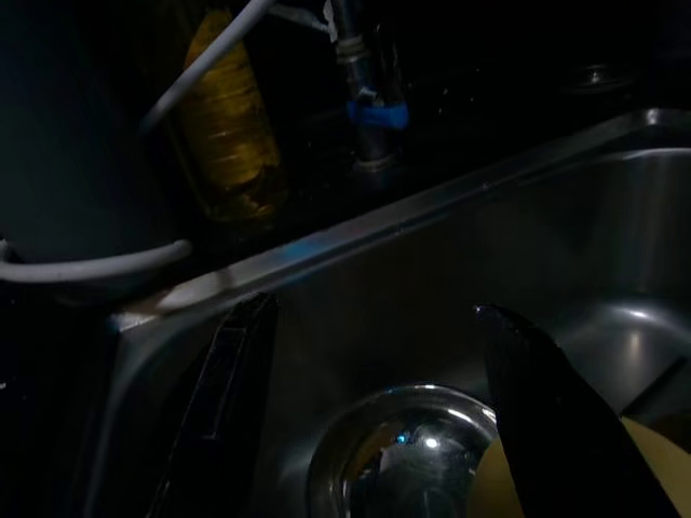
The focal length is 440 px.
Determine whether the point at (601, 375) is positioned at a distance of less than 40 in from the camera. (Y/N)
Y.

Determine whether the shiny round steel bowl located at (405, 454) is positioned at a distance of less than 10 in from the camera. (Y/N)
N.

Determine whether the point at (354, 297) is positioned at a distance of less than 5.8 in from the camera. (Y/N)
N.

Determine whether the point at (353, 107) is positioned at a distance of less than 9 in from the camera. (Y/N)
N.

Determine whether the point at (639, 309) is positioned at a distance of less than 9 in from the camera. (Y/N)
N.

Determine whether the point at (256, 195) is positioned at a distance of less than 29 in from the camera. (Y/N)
Y.

